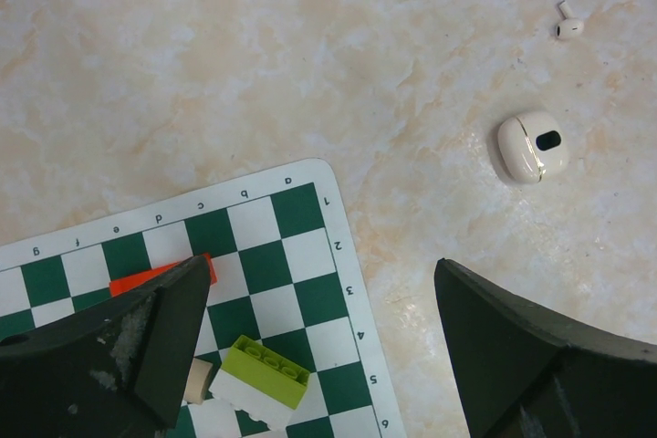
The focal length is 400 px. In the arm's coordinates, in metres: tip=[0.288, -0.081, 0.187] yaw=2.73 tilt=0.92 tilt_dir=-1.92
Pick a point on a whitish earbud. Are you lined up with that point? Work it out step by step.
Whitish earbud: pixel (571, 26)
Spot straight below the gripper: (335, 254)
Gap right in the image ~ 0.183 m
Gap up in the image ~ 0.177 m
Image right, in the arm's axes = (cos(yaw), sin(yaw)) = (cos(2.73), sin(2.73)) = (-0.916, 0.400)
Image up, in the arm's axes = (-sin(yaw), cos(yaw)) = (-0.400, -0.916)
Move = gap right * image right + gap up * image up = 0.183 * (-0.916, 0.400) + 0.177 * (-0.400, -0.916) = (-0.238, -0.089) m
Goal = tip + move = (0.288, -0.081) + (-0.238, -0.089) = (0.050, -0.170) m
Distance to move = sqrt((-0.238)**2 + (-0.089)**2) = 0.254 m
Lined up (within 0.02 m)? 0.254 >= 0.02, so no
